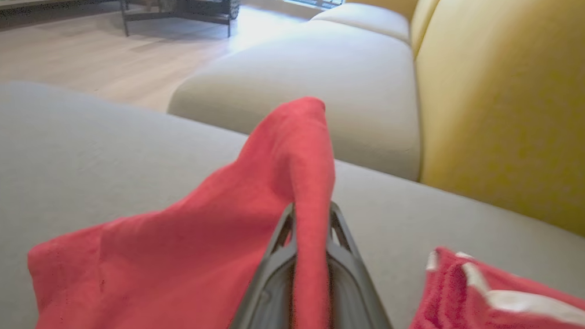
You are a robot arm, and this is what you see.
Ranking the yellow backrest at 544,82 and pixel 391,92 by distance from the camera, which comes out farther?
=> pixel 391,92
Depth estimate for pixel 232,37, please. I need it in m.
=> 2.360
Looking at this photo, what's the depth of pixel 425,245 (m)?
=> 0.286
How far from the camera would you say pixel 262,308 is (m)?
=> 0.063
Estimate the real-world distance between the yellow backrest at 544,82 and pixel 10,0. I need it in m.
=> 2.652
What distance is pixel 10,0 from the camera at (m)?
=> 1.789
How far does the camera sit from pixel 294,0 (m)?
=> 3.774
